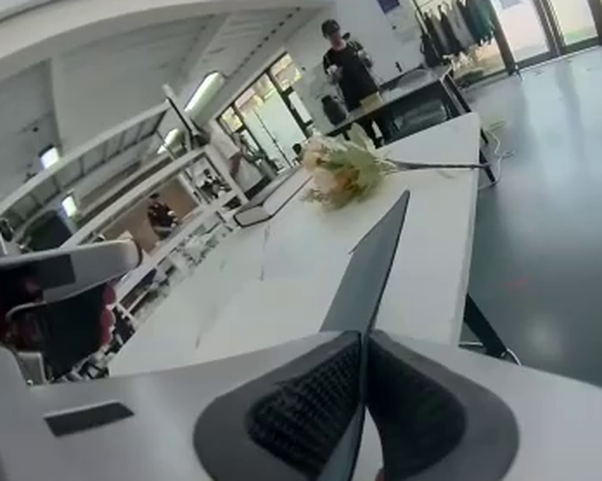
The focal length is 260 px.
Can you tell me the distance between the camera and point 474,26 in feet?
7.452

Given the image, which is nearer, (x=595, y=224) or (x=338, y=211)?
(x=338, y=211)

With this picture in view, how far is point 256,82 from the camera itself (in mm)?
4915

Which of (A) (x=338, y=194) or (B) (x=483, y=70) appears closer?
(A) (x=338, y=194)

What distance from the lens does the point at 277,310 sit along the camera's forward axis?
1.005ft

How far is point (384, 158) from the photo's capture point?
36.9 centimetres

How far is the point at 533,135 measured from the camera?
1398 mm

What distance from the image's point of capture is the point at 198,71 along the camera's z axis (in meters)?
3.636

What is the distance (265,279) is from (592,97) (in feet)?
9.377

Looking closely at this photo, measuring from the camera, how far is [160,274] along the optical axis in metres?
5.483

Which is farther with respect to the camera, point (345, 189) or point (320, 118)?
point (320, 118)

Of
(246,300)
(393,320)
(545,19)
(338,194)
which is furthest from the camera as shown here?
(545,19)

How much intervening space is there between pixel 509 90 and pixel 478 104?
47.0 centimetres

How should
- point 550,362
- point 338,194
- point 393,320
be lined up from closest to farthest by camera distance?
point 393,320 < point 338,194 < point 550,362

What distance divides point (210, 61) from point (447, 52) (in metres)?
3.718

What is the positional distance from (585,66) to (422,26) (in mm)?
2311

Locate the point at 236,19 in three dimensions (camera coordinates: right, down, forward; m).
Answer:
(-1.053, -2.927, 2.907)

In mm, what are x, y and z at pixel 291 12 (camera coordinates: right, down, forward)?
(-368, -3819, 3560)

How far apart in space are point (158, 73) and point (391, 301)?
4.311 meters

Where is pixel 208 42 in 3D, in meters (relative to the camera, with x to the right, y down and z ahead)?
(-1.320, -2.451, 2.835)

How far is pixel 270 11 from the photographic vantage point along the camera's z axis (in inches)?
124.55

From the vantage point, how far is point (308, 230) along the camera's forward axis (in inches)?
17.52

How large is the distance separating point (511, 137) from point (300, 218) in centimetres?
213.1
